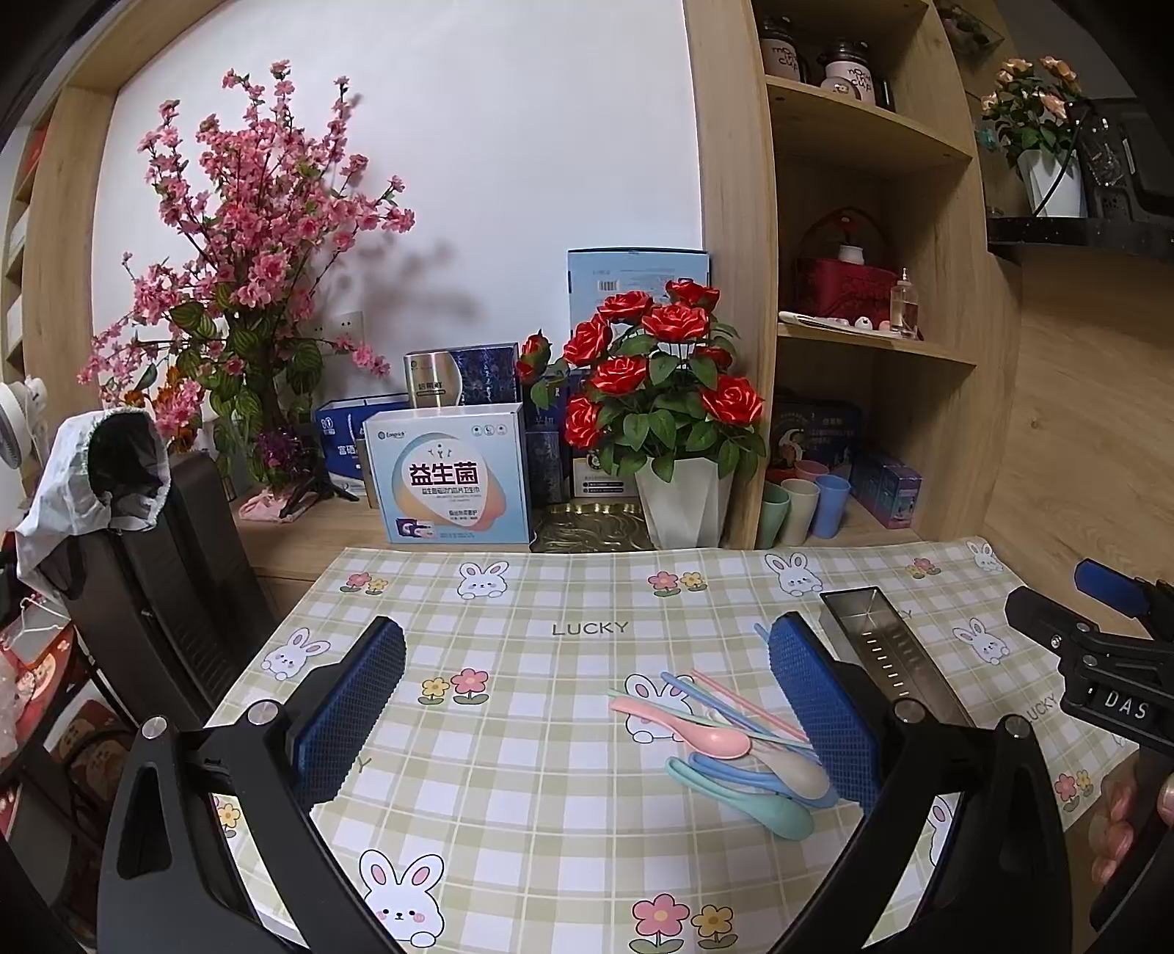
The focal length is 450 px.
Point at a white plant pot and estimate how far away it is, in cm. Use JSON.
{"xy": [687, 508], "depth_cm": 66.3}
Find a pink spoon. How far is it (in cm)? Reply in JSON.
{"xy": [719, 743], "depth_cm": 35.3}
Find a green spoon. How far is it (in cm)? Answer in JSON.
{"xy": [784, 816], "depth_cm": 27.9}
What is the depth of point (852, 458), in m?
0.898
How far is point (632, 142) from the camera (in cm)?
72.7
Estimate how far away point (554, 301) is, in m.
0.882
